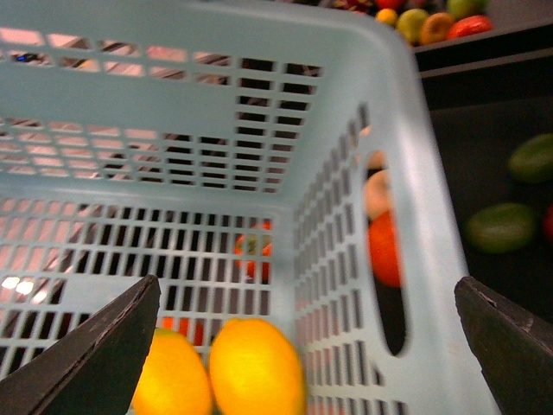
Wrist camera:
Q1. How big is the sideways gap from the hand to the lemon seen at (x=257, y=364), and which way? Tell me briefly.
A1. About 0.8 inches to the left, I think.

Q2. What is the forward (approach-axis) distance from the jaw tips to the lemon seen at (x=257, y=364)? Tell me briefly.
A2. Around 2.8 inches forward.

